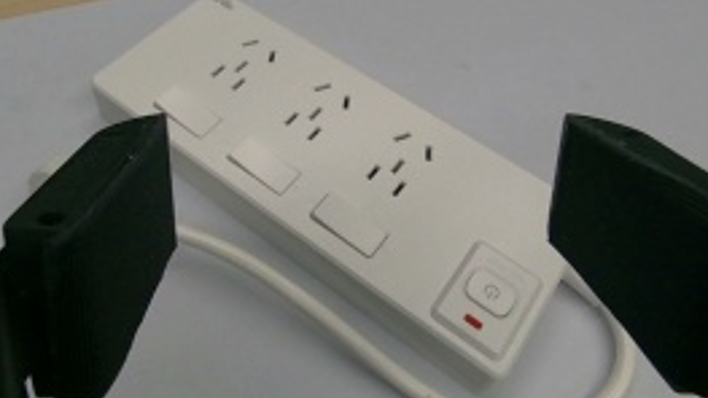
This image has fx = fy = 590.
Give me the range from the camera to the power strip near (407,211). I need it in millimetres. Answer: The camera is 234 mm from the power strip near (407,211).
